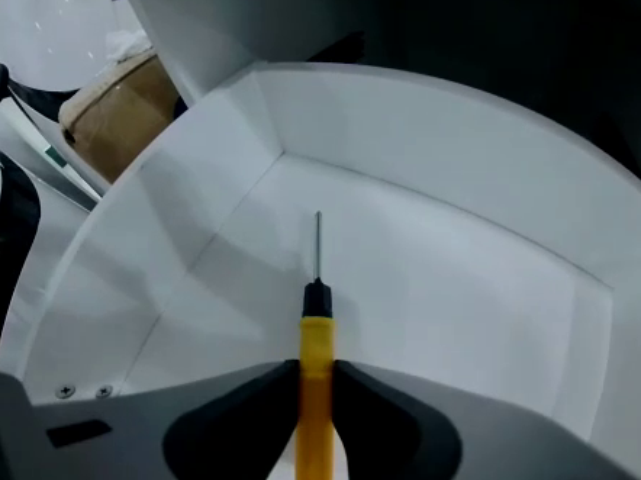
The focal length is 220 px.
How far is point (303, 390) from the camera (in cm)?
9.9
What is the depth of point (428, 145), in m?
0.119
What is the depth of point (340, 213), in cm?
16.0
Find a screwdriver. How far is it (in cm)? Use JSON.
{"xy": [312, 406], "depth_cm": 9.7}
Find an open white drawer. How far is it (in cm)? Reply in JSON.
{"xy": [501, 276], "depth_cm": 12.3}
